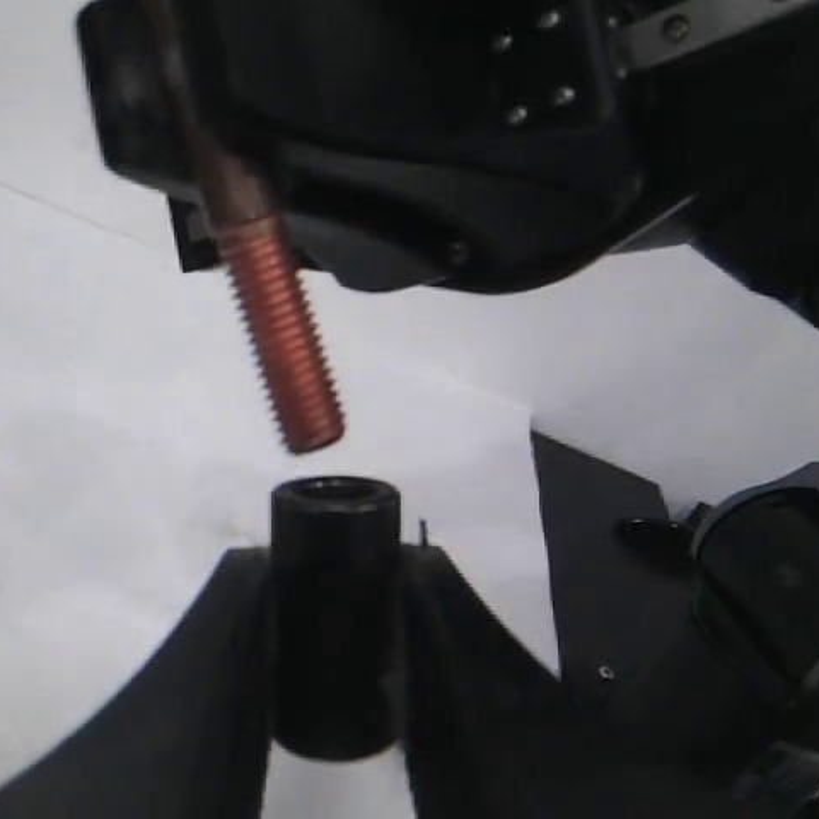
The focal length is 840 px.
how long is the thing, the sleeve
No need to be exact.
approximately 4 centimeters
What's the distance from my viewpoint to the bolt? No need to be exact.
approximately 12 centimeters
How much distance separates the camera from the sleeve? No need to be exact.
approximately 10 centimeters
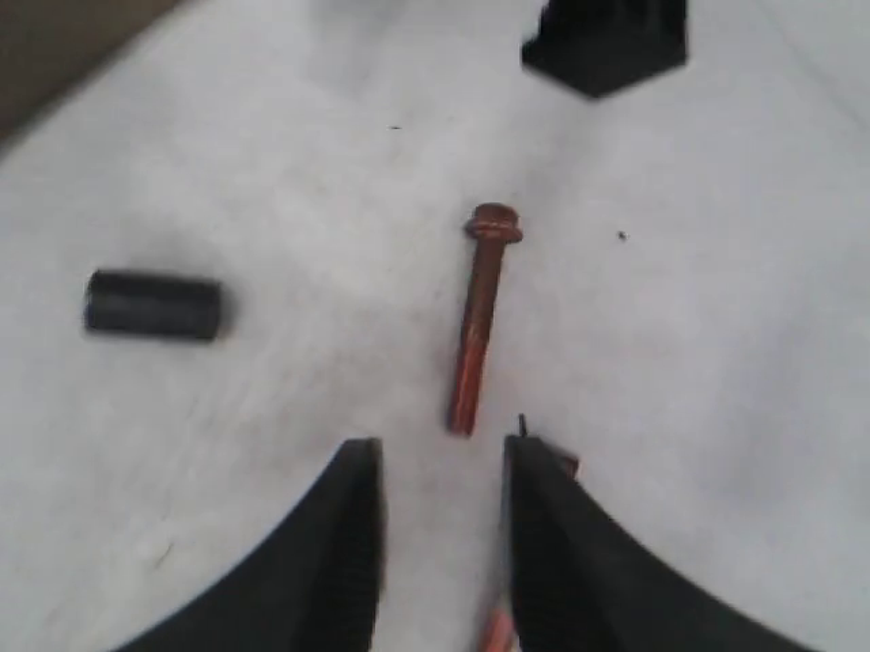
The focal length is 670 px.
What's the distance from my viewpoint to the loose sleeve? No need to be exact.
approximately 19 centimeters
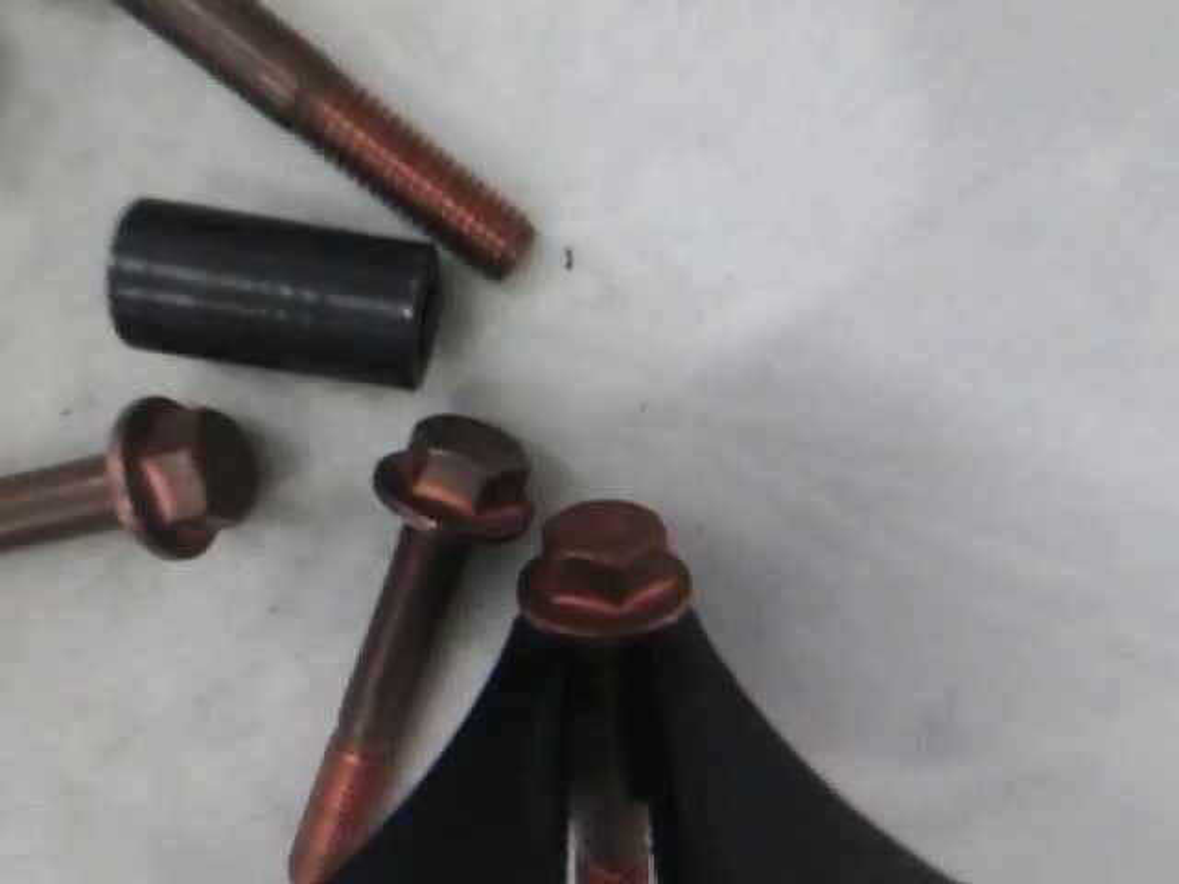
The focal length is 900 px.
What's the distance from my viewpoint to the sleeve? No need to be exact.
approximately 10 centimeters
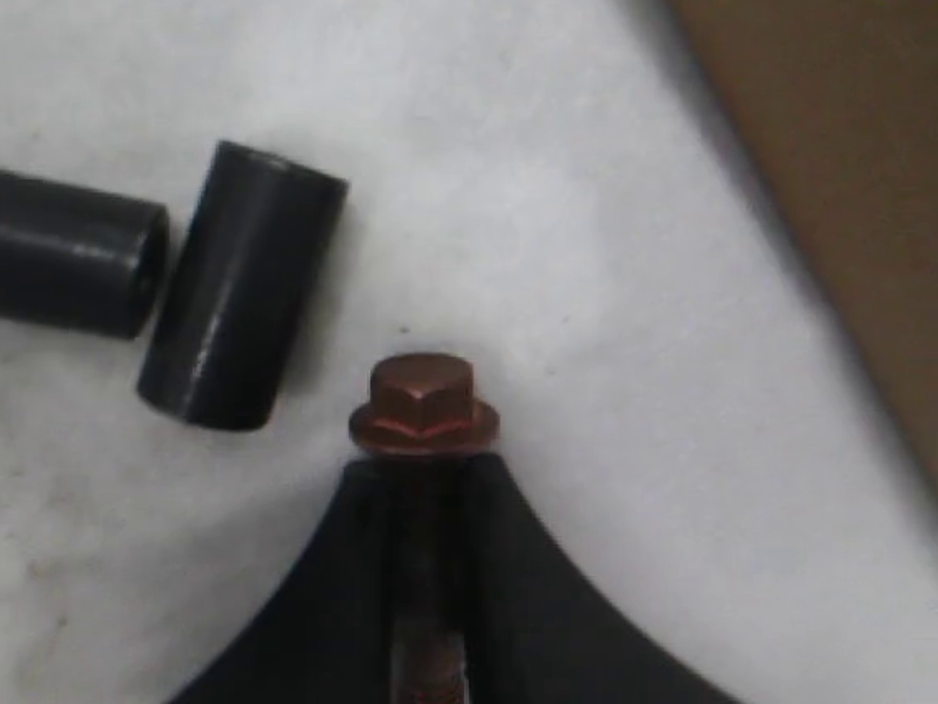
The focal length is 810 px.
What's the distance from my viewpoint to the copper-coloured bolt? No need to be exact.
approximately 10 centimeters
